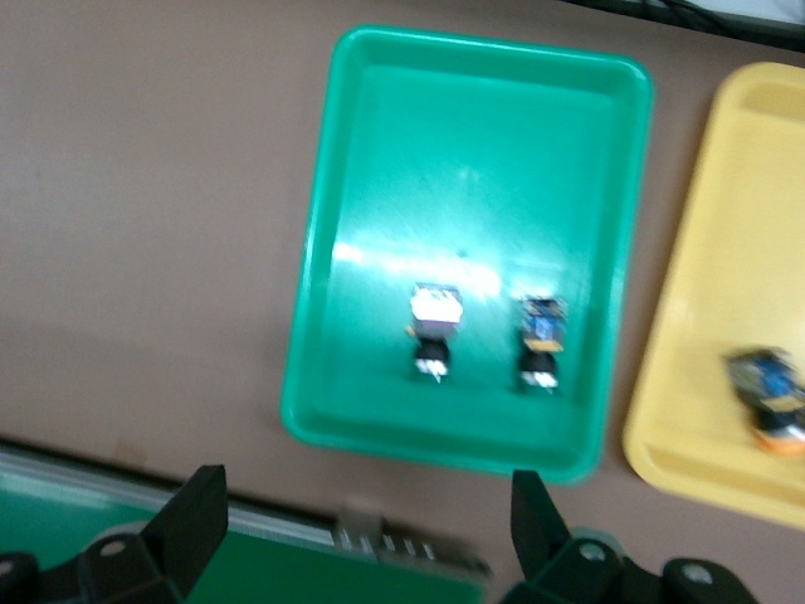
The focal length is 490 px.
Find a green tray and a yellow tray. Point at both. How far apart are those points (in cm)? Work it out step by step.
Green tray: at (479, 170), depth ≈ 40.1 cm
Yellow tray: at (733, 295), depth ≈ 39.2 cm
Offset across the image ≈ 23.0 cm
Depth offset = 40.1 − 39.2 = 0.9 cm
Straight-line distance = √(offset across the image² + depth offset²) = √(23.0² + 0.9²) = 23.0 cm
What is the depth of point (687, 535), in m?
0.40
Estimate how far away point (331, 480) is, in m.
0.41
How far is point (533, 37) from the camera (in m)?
0.40
